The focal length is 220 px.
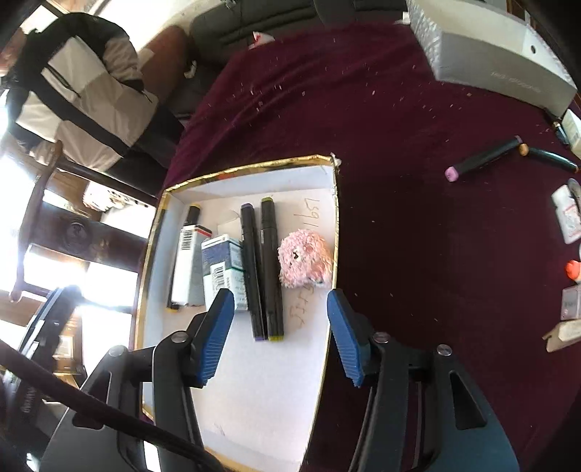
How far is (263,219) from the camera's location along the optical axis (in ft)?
0.599

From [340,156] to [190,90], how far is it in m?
1.094

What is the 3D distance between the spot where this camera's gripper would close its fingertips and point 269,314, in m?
0.034

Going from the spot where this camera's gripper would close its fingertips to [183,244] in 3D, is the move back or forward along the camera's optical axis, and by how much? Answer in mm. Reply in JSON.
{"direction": "forward", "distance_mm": 68}

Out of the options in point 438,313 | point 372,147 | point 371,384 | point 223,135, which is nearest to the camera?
point 371,384

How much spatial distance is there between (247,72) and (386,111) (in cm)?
23.4

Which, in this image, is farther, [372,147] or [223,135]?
[223,135]

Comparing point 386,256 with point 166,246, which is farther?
point 166,246

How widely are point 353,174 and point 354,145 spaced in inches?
1.12

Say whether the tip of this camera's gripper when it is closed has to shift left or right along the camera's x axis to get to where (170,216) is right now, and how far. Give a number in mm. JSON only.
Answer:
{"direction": "left", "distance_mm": 124}

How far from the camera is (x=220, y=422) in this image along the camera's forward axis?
0.480 feet

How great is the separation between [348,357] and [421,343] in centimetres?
8.4

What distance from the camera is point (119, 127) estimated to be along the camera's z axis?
53.2 cm

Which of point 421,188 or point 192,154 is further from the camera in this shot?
point 192,154

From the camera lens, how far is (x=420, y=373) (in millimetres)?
62

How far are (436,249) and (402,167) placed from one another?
0.219 feet

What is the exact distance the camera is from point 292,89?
0.218 meters

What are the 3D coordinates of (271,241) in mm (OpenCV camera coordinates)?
(-9, 0, 175)

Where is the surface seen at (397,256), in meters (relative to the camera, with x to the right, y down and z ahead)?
(0.080, 0.010, 0.141)

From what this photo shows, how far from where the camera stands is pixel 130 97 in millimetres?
492

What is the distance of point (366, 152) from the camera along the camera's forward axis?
0.533ft

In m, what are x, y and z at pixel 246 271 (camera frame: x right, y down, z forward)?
(-0.028, 0.023, 0.174)

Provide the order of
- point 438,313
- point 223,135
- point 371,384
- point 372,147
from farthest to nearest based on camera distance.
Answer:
point 223,135
point 372,147
point 438,313
point 371,384

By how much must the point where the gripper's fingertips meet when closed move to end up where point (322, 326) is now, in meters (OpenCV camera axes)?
(0.027, 0.022, 0.016)

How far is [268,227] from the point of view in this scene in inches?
7.03

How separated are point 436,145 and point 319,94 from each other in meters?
0.132

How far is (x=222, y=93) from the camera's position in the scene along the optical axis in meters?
0.273
